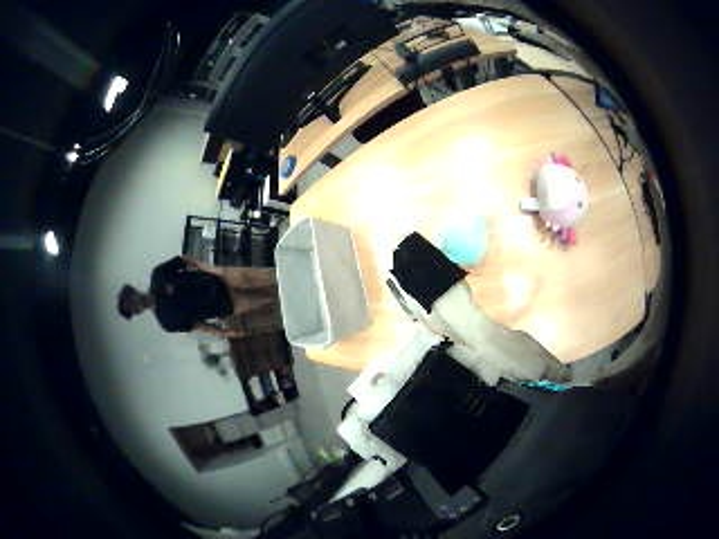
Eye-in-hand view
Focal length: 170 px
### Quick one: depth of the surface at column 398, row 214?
approximately 442 mm

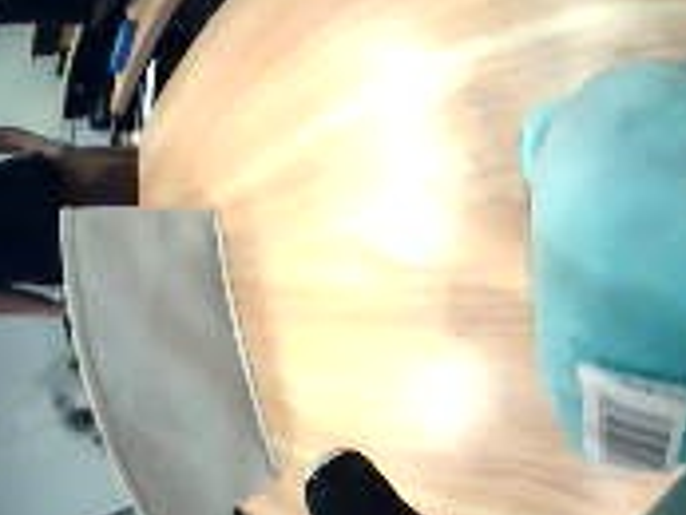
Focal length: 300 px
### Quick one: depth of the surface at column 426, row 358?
approximately 163 mm

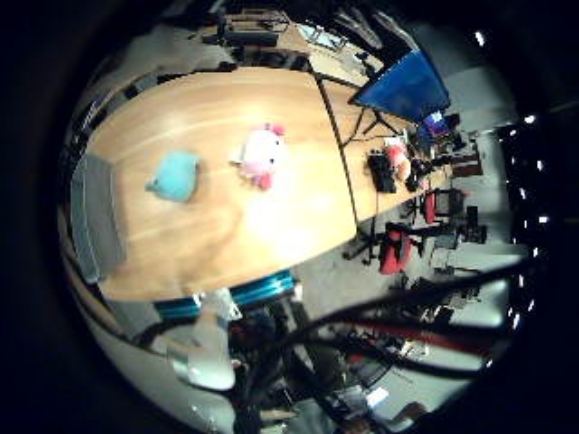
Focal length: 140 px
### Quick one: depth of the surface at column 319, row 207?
approximately 454 mm

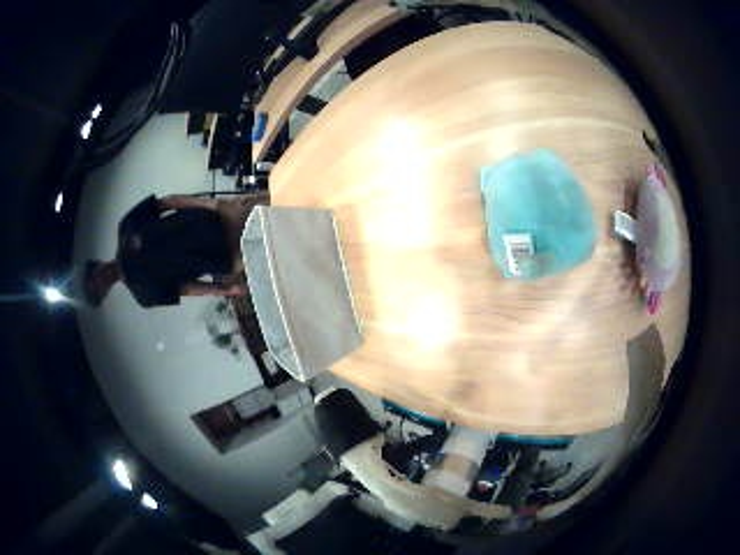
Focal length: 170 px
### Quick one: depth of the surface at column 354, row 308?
approximately 380 mm

